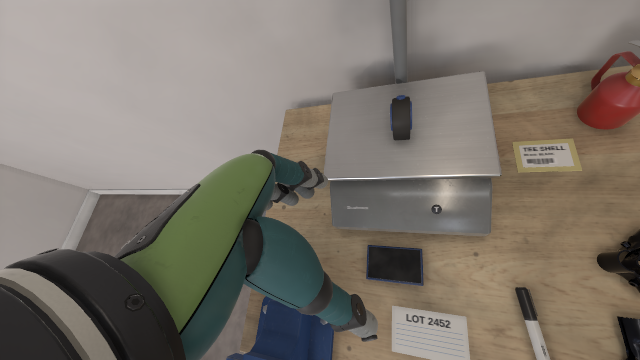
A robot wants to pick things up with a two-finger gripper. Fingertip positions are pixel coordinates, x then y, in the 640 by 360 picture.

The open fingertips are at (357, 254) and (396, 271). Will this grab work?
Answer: No

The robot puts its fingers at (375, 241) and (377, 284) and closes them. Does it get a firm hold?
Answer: Yes

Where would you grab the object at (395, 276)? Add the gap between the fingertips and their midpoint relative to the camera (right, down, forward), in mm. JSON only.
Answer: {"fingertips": [[410, 243], [413, 289]], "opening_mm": 88, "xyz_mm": [185, 172, 492]}

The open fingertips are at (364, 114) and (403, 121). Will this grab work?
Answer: No

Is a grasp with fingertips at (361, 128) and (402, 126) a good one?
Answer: No

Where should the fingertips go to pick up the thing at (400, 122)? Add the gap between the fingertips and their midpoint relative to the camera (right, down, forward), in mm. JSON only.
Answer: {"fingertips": [[385, 119], [417, 116]], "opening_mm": 57, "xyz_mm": [155, -118, 467]}

